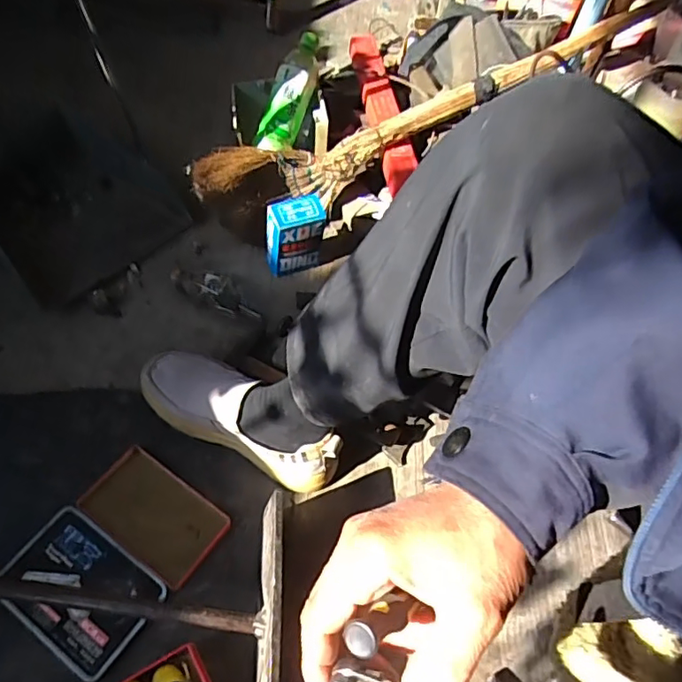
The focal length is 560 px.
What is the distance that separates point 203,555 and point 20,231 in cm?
54.8

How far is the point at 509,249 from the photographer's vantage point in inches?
14.80

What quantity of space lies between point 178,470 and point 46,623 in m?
0.21

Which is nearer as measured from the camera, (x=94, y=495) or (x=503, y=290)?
(x=503, y=290)

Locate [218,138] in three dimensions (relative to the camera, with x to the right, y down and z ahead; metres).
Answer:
(-0.248, -0.401, 1.129)

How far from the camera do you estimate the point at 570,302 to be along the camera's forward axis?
312 mm

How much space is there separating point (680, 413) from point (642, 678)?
22.2 centimetres

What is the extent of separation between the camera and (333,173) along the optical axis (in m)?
0.86

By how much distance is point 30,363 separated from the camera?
0.71m

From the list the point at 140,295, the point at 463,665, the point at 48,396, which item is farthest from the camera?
the point at 140,295

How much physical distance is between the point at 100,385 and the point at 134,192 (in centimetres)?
33.1

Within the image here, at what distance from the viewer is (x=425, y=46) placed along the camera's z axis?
93.2 cm

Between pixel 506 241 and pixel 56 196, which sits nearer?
pixel 506 241

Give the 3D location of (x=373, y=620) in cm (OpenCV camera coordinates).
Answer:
(1.5, 13.7, 27.1)

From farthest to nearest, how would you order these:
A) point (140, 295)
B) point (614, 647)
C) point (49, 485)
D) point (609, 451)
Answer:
point (140, 295) > point (49, 485) > point (614, 647) > point (609, 451)

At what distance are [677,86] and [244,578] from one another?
28.07 inches

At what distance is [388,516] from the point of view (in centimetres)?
28.1

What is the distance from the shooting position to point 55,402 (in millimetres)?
691

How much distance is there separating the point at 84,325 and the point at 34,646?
406mm

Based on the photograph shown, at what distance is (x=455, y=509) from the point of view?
10.95 inches

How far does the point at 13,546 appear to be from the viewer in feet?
1.90

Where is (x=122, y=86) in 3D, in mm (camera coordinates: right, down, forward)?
(-401, -464, 1026)
